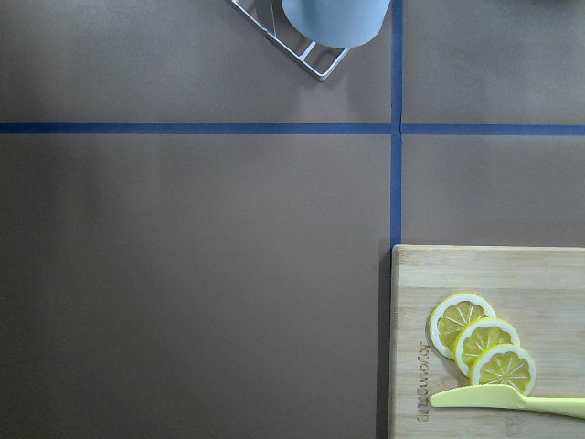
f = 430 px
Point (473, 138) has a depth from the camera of 38.9cm.
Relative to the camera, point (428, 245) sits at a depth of 37.8cm.
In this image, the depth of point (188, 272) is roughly 38.9cm.
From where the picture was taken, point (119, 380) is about 38.9cm away.
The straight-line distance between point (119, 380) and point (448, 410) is 29.6cm.
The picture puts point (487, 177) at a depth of 38.8cm.
